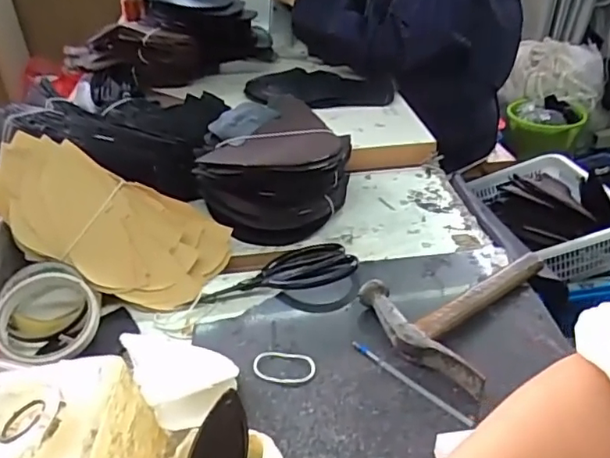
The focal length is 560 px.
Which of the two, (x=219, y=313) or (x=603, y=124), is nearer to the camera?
(x=219, y=313)

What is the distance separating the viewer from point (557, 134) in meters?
1.845

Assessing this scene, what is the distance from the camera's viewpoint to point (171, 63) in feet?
3.345

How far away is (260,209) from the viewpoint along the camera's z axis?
686mm

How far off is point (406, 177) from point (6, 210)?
0.500 m

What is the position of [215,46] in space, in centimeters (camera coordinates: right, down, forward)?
(-16.5, -33.7, 104.6)

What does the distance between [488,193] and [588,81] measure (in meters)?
1.095

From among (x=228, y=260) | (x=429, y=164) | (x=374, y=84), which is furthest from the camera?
(x=374, y=84)

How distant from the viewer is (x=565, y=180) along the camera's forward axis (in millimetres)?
1191

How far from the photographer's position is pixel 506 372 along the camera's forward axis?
47.6cm

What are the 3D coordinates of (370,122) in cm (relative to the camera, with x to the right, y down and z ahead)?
(10.5, -17.1, 88.9)

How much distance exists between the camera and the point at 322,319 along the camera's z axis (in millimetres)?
550

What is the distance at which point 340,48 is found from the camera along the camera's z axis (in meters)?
1.044

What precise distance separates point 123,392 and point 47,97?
0.520 metres

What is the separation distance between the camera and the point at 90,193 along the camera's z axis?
61.7cm

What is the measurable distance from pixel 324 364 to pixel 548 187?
0.799 meters

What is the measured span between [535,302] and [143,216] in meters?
0.420

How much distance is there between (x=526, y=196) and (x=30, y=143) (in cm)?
84.5

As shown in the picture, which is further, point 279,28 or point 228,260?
point 279,28

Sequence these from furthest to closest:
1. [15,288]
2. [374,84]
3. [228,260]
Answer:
[374,84] → [228,260] → [15,288]

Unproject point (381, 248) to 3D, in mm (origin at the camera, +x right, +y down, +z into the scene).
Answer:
(92, 23, 663)

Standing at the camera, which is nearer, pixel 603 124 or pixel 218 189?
pixel 218 189

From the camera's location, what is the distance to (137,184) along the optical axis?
0.639 metres
